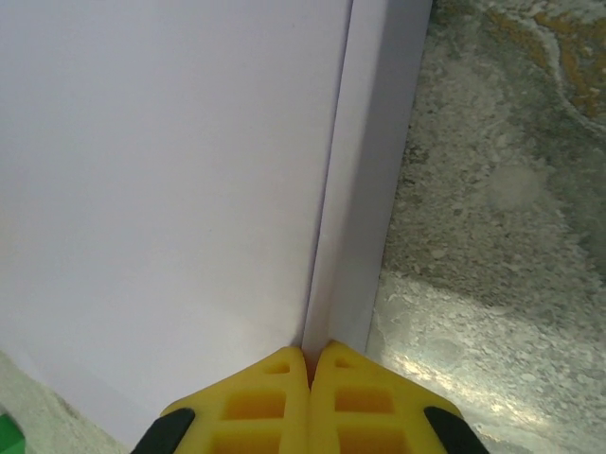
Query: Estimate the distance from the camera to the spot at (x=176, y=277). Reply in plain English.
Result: Approximately 14.6 centimeters.
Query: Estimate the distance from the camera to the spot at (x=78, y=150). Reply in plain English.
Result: Approximately 17.0 centimeters.
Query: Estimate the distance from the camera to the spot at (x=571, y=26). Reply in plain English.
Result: Approximately 8.5 centimeters.
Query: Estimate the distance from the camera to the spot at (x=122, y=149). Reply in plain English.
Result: Approximately 15.1 centimeters.
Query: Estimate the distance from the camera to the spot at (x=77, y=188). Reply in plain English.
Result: Approximately 17.6 centimeters.
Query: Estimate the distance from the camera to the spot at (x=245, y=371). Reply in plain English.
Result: Approximately 7.9 centimeters.
